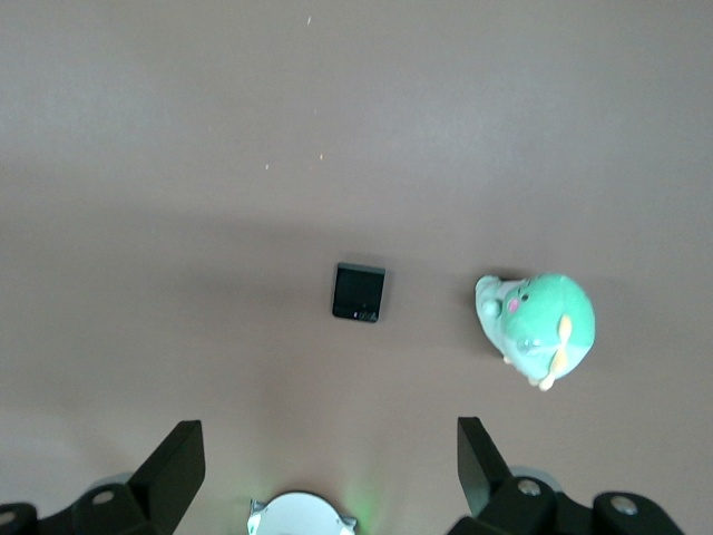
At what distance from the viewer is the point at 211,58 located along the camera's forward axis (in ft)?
1.963

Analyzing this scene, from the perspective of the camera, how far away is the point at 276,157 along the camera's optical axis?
0.622m

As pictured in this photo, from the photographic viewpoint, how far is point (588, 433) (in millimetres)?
678

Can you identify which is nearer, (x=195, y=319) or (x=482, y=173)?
(x=482, y=173)

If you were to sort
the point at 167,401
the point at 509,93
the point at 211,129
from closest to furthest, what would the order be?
the point at 509,93, the point at 211,129, the point at 167,401

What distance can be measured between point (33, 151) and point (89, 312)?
0.261 metres

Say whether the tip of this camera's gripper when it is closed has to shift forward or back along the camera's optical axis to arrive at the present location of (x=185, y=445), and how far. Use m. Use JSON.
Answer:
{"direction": "back", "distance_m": 0.030}

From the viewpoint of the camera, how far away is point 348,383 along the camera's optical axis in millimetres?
692

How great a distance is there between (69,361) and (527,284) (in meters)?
0.734

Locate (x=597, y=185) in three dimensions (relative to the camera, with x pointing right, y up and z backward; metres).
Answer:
(0.332, 0.116, -0.596)

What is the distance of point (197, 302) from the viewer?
68.1cm

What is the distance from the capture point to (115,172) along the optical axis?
0.644 meters

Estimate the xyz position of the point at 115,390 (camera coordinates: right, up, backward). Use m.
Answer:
(-0.415, -0.207, -0.728)

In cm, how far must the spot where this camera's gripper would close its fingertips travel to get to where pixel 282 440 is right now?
61.7

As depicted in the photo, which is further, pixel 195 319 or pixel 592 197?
pixel 195 319

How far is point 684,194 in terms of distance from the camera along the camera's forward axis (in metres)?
0.589

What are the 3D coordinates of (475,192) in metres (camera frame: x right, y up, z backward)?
(0.165, 0.109, -0.611)

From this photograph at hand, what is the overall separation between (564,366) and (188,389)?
0.574m

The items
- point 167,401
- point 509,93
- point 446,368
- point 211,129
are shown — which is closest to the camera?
point 509,93

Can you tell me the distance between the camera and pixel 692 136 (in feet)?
1.877

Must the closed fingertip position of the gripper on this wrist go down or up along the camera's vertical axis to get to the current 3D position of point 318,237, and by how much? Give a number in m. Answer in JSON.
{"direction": "up", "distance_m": 0.106}

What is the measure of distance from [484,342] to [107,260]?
602 millimetres

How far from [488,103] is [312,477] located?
65.4cm

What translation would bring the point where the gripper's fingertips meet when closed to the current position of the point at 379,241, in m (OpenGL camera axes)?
(0.041, 0.101, -0.474)

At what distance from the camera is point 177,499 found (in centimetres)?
12.9

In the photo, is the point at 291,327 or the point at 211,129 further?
the point at 291,327

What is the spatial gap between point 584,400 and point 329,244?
1.522 ft
